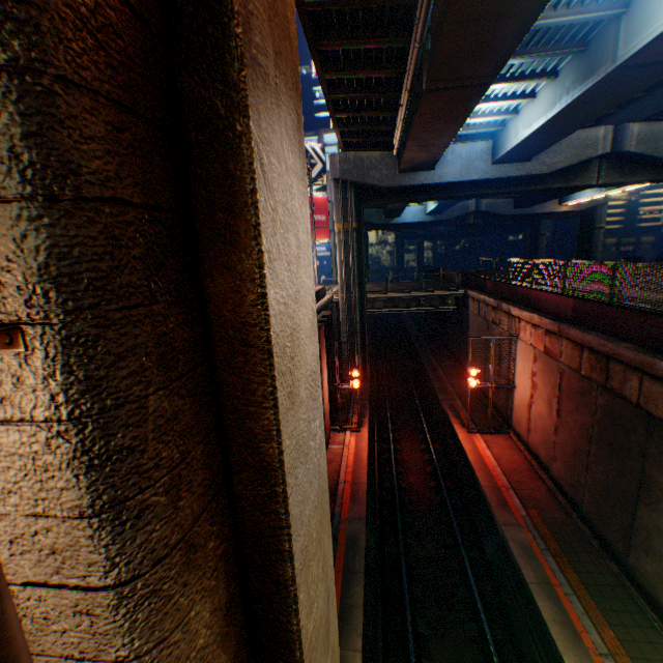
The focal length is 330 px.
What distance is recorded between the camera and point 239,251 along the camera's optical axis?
5.99 ft

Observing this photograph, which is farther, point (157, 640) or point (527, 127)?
point (527, 127)

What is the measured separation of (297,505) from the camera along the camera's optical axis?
239cm

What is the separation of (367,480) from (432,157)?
16.5 m

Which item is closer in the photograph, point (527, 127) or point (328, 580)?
point (328, 580)

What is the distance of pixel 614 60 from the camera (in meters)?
9.58

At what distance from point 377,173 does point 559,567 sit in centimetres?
2020

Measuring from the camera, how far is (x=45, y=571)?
1.45 meters

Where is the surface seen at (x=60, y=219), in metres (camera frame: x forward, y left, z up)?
(1.16, 0.94, 0.39)

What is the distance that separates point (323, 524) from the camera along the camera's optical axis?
3449mm

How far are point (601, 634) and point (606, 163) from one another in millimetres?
23704

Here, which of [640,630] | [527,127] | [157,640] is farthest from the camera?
[527,127]

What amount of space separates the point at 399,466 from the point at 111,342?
54.8 feet

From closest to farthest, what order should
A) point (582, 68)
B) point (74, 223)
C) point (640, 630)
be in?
point (74, 223), point (640, 630), point (582, 68)

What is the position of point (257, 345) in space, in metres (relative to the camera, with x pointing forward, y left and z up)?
(1.94, 0.43, -0.08)

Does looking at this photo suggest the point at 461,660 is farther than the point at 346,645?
Yes

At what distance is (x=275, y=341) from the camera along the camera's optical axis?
1967 millimetres

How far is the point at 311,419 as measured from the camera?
9.74 ft

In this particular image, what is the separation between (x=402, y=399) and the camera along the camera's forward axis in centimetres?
2392

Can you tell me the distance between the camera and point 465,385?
22609 millimetres

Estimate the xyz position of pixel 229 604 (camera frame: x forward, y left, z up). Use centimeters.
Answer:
(211, 65, -174)

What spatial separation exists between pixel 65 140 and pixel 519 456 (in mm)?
17519

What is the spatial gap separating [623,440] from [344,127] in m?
17.2
